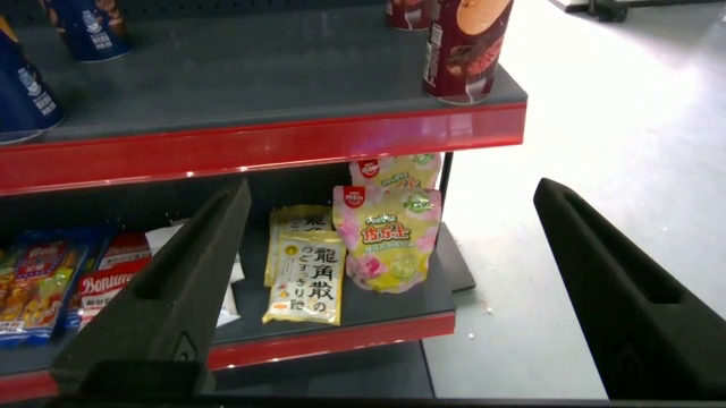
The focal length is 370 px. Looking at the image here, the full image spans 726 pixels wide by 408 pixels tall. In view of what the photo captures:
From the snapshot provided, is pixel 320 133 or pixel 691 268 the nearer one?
pixel 320 133

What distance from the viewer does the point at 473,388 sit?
1086mm

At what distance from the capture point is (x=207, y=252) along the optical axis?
9.2cm

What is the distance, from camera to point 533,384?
1.09 meters

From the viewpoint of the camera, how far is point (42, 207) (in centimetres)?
75.6

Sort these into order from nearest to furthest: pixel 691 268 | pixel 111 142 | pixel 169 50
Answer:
1. pixel 111 142
2. pixel 169 50
3. pixel 691 268

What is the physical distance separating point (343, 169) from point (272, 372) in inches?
22.30

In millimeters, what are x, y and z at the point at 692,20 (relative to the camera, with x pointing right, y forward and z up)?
(2307, 2600, 1267)

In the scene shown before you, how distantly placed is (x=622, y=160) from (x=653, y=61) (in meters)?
1.01

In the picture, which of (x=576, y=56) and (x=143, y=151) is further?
(x=576, y=56)

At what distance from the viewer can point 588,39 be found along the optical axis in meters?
2.42

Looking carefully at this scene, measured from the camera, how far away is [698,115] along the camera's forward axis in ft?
6.36

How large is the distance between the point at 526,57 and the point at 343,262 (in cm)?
212.2

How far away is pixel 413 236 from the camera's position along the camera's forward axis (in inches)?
25.05

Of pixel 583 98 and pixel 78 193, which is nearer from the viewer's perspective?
pixel 78 193

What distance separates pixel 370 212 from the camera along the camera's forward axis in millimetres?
615

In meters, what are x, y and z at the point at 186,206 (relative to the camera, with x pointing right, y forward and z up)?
(-0.378, 0.806, -0.009)

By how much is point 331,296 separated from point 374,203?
7.79 inches

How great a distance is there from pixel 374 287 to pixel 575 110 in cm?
179.3

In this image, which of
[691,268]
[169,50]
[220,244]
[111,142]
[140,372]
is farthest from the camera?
[691,268]

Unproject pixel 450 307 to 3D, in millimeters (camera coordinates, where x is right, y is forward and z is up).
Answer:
(166, 694, -196)

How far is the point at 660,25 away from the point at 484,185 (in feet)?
6.93

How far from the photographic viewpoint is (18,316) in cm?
63.0
